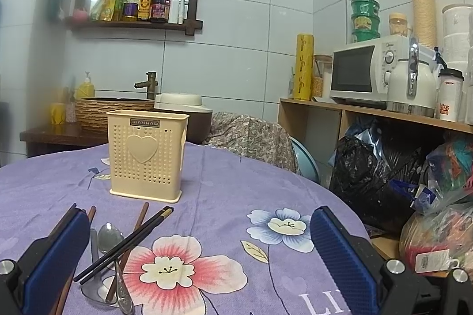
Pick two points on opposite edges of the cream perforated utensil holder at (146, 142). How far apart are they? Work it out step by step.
True size: about 13.2 cm
Edge pixels: (109, 152), (182, 158)
Size in pixels = sqrt((182 - 109)^2 + (158 - 152)^2) = 73 px
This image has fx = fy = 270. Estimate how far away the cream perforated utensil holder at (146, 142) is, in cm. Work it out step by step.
Depth = focal length * true size / size in pixels = 270 * 13.2 / 73 = 48.8 cm
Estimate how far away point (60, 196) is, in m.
0.434
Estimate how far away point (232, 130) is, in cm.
108.3
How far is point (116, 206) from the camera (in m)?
0.433
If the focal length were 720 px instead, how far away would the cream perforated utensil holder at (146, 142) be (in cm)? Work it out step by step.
Depth = focal length * true size / size in pixels = 720 * 13.2 / 73 = 130.2 cm
